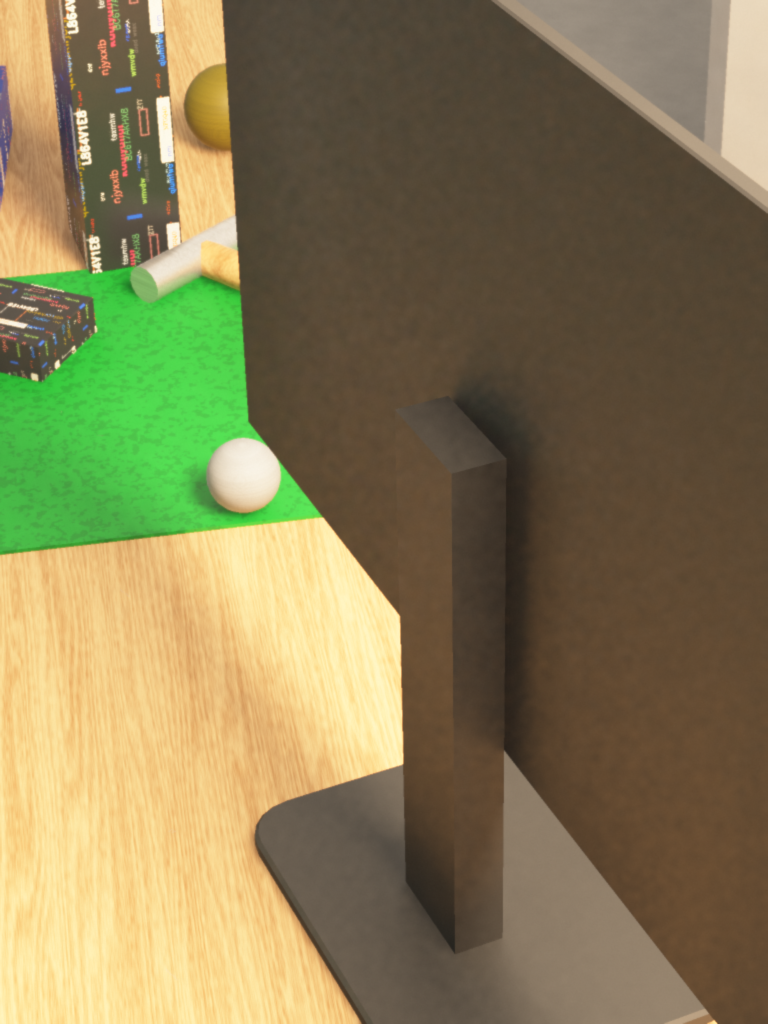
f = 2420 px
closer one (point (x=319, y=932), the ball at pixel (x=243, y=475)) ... point (x=319, y=932)
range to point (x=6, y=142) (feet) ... 6.1
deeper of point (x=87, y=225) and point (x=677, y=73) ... point (x=677, y=73)
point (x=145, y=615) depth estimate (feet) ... 4.5
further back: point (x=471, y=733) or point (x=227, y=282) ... point (x=227, y=282)
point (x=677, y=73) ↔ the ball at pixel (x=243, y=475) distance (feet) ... 9.0
